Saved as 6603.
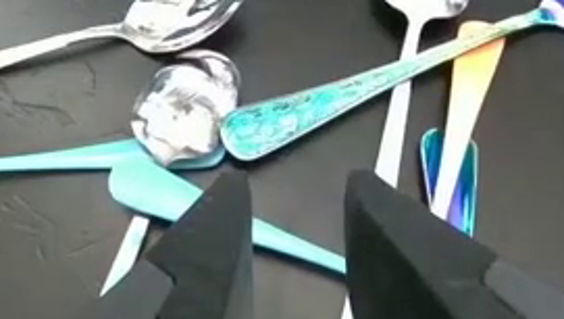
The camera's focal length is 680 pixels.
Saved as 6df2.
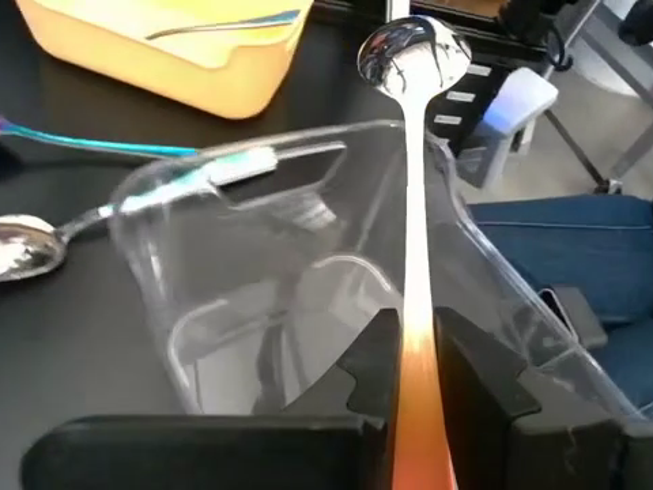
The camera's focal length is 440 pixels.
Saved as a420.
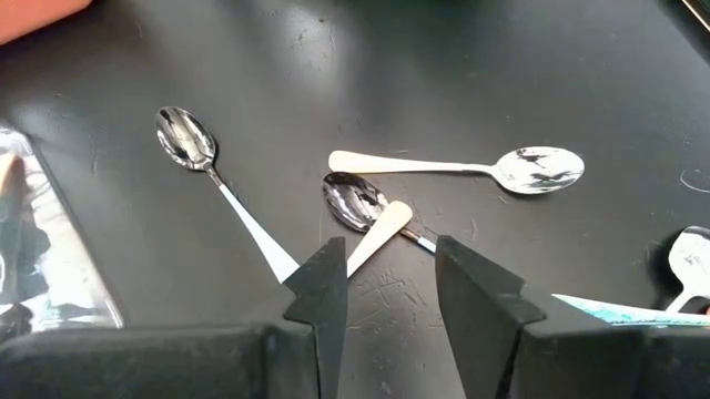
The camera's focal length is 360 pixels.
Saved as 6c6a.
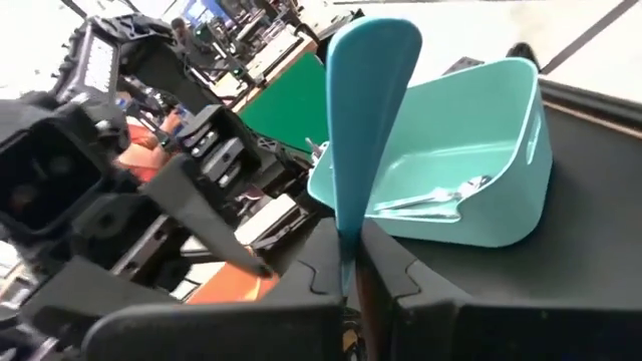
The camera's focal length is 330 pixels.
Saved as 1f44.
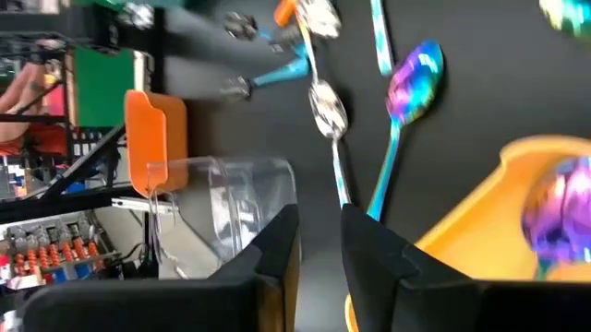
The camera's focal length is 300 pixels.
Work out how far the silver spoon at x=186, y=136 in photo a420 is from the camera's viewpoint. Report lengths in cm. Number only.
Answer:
28.0
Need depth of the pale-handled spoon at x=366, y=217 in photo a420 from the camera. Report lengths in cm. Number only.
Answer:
24.9
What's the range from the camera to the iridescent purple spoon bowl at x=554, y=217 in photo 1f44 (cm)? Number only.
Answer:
18.2
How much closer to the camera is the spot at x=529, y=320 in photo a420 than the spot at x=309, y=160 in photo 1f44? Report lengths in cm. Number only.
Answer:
30.9
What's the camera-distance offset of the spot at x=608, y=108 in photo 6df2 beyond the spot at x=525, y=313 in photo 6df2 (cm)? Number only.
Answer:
230.7
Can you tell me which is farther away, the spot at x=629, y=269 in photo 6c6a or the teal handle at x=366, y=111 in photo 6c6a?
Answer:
spot at x=629, y=269 in photo 6c6a
